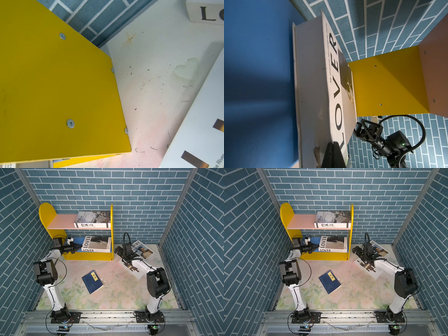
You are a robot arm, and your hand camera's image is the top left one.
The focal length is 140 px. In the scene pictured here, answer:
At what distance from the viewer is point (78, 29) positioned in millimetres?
356

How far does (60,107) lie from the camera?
0.160m

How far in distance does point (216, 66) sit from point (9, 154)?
0.806 ft

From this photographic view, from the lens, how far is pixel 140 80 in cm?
28.6

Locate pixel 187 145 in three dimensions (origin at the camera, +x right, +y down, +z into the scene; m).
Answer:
(0.097, 0.076, 0.190)

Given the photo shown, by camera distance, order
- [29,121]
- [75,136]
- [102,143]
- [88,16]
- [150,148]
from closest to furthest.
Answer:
1. [29,121]
2. [75,136]
3. [102,143]
4. [150,148]
5. [88,16]

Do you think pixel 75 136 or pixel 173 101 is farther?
pixel 173 101

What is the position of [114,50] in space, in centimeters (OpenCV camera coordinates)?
(0.4, -6.8, 34.6)

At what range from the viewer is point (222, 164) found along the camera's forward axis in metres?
0.166

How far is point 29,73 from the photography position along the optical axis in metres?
0.146

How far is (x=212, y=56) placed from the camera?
23.2 centimetres

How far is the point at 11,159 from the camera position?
0.098m

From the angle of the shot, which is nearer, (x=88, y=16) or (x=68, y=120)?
(x=68, y=120)

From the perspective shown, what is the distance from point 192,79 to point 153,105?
0.067 metres

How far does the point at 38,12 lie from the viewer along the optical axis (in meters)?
0.200

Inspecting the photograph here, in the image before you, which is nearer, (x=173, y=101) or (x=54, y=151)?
(x=54, y=151)

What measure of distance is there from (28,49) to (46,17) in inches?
2.82

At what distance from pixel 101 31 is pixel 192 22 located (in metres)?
0.195

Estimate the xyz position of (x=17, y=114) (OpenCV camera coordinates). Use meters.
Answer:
(-0.086, 0.026, 0.117)

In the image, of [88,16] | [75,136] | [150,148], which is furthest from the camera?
[88,16]

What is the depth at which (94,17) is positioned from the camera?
34.3 cm

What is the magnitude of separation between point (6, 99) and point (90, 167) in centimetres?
24.2

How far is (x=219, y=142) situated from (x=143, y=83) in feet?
0.461
